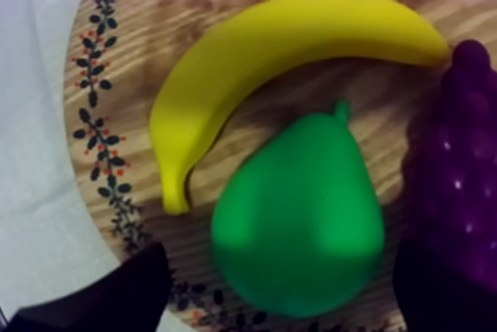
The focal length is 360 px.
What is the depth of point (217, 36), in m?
0.133
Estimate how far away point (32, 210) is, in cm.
16.8
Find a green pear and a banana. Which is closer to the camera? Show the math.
Green pear: pixel (298, 217), depth ≈ 11.3 cm
Banana: pixel (251, 65), depth ≈ 13.6 cm
Depths: 11.3 < 13.6
Closer: green pear
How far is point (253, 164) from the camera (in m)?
0.127
